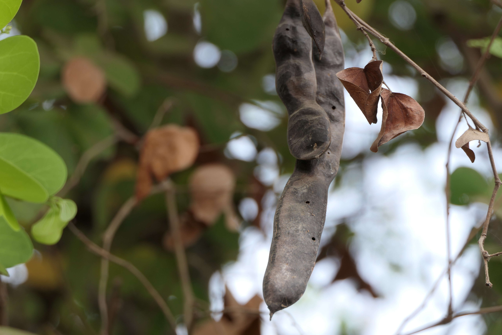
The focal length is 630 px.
In this image, the depth of the thin branch located at <179, 253> is roughly 40.4 centimeters.
In this image, the depth of the spot at <121, 41> is roughly 50.7 centimeters.
In this image, the depth of the dried leaflet located at <164, 154> is roughly 38.9 centimeters.
In this image, the depth of the spot at <371, 158> is roughly 54.8 centimeters.
In this image, the depth of the spot at <4, 67> is roughly 23.4 centimeters.
In this image, the depth of the spot at <212, 115> is roughly 51.3 centimeters.
